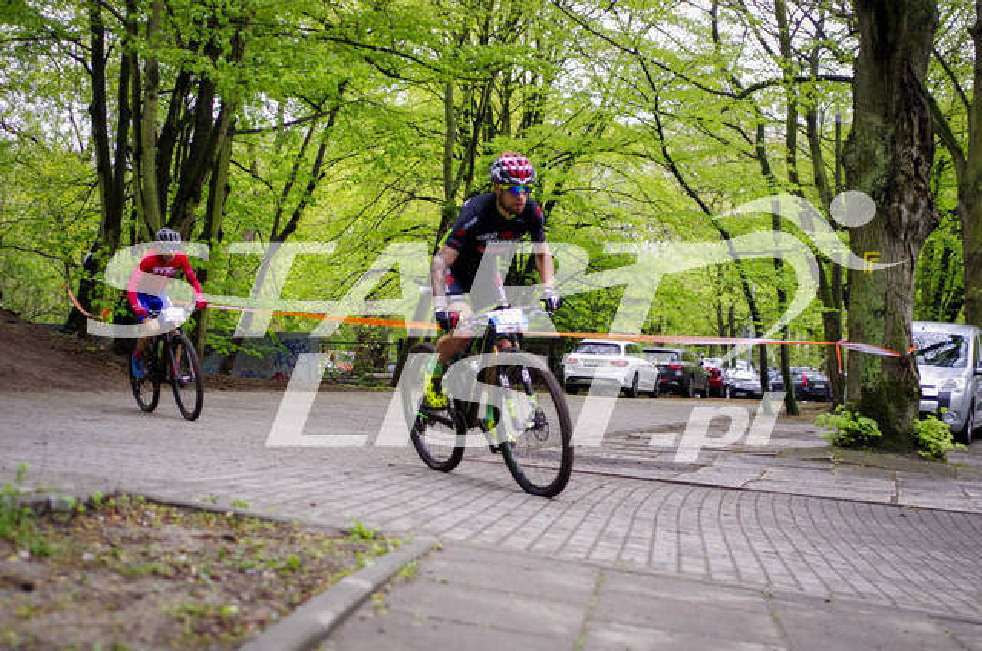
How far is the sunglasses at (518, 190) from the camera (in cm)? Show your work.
Edge pixels: (500, 189), (532, 186)
True size ~ 16.5 cm
Size in the image = sqrt((532 - 500)**2 + (189 - 186)**2) = 32 px
Focal length ~ 1410 px
Depth = focal length * true size / size in the image = 1410 * 16.5 / 32 = 727.0 cm
